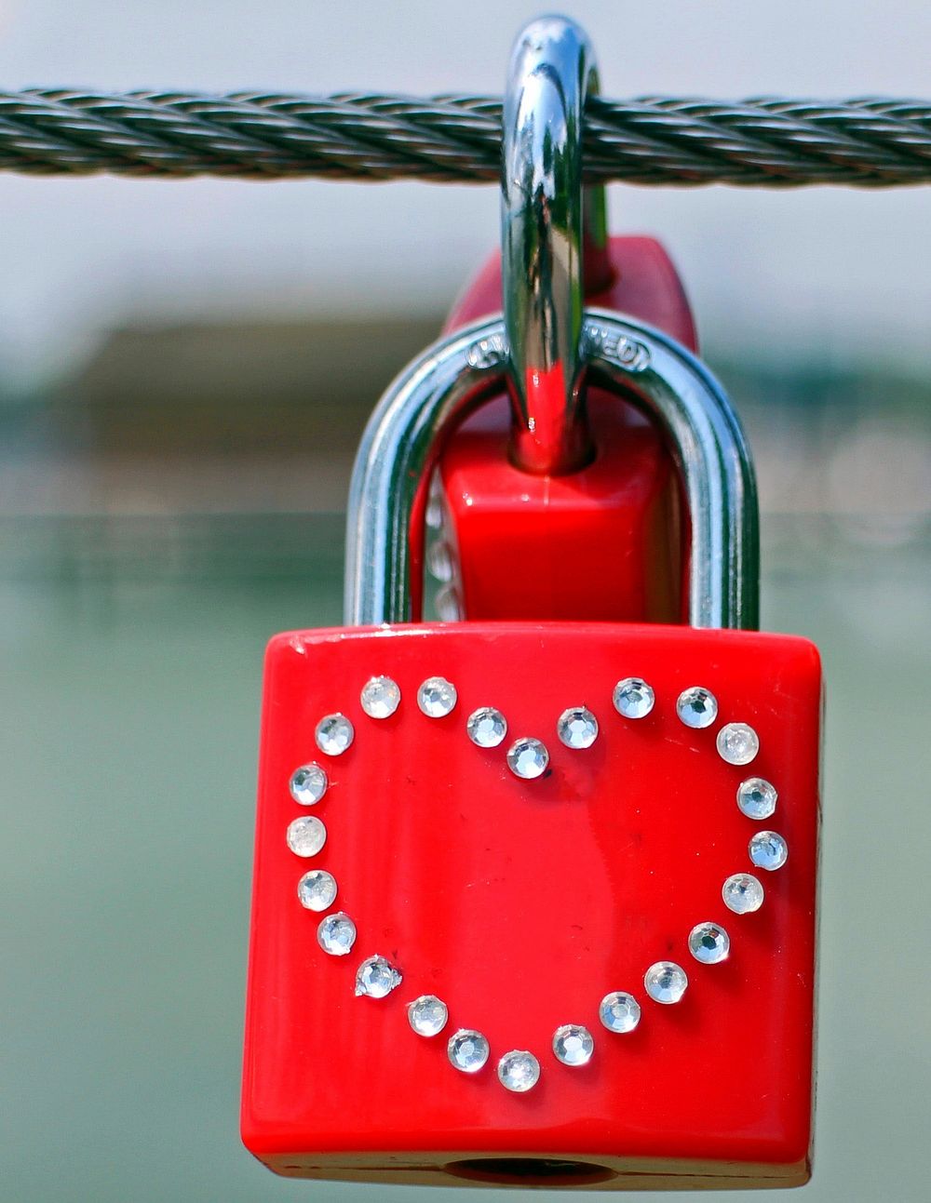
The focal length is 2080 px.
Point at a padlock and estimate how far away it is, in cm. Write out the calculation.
Pixel: (537, 846)
Edges: (513, 1182), (591, 311)
Span in the image = √((591 - 513)² + (1182 - 311)²) = 874 px
Actual span ≈ 6.2 cm
Distance = focal length × actual span / span in the image = 2080 × 6.2 / 874 = 14.8 cm
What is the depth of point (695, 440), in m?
0.164
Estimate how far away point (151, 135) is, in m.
0.168
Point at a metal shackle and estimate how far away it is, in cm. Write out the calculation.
Pixel: (548, 241)
Edges: (548, 17), (548, 472)
Span in the image = 472 - 17 = 455 px
Actual span ≈ 3.3 cm
Distance = focal length × actual span / span in the image = 2080 × 3.3 / 455 = 15.1 cm
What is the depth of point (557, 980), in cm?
14.4
